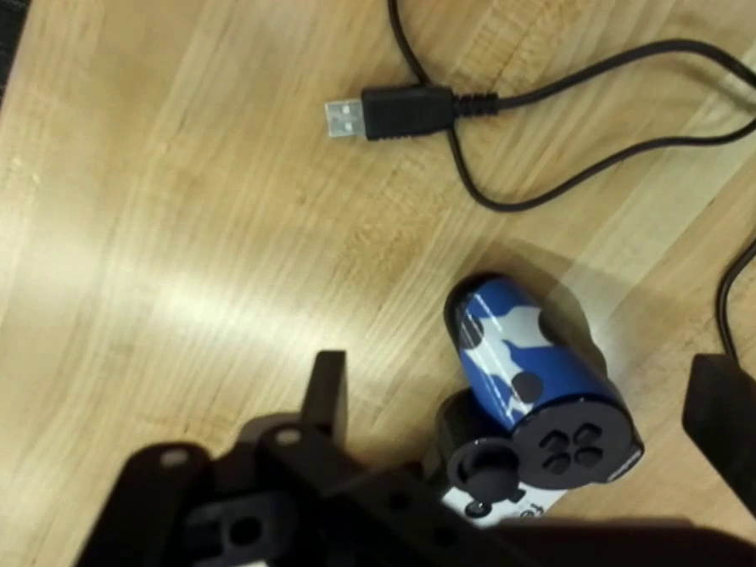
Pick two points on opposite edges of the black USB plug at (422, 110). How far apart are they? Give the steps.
True size ≈ 5.6 cm
Edge pixels: (326, 117), (496, 105)
Apparent size = √((496 - 326)² + (117 - 105)²) = 170 px
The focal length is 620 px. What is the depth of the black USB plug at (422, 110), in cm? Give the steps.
Depth = focal length × true size / apparent size = 620 × 5.6 / 170 = 20.4 cm
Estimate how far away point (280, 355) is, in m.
0.267
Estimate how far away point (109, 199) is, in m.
0.237
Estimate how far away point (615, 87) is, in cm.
21.1
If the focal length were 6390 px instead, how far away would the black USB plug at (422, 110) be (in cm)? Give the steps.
Depth = focal length × true size / apparent size = 6390 × 5.6 / 170 = 210.5 cm
